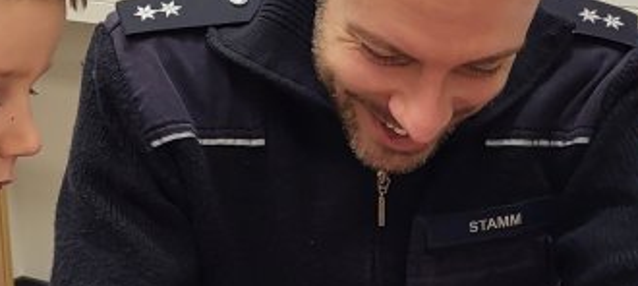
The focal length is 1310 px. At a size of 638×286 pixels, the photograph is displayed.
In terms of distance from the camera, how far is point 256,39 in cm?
122

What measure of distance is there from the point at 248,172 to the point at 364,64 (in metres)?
0.18

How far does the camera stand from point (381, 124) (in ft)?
3.80

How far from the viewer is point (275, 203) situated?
123 cm

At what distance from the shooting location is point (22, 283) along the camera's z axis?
343 centimetres

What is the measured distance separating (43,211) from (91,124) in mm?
2217

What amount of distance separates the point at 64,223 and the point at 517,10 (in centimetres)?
44

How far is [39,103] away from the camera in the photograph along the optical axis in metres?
3.19

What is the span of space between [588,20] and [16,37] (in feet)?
2.08

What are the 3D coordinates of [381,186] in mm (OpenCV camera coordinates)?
(58, 40, 1216)

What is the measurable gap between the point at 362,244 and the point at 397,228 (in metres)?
0.04

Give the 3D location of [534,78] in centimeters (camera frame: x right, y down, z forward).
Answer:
(20, -6, 125)

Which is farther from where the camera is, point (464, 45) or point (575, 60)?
point (575, 60)

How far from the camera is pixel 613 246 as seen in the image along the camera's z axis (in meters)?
1.19

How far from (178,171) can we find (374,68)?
0.71ft

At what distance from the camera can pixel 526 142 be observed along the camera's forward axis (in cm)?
124

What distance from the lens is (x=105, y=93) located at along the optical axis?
121cm

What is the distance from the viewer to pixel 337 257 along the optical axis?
124cm

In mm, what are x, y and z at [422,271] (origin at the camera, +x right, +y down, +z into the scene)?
(96, 120, 1222)
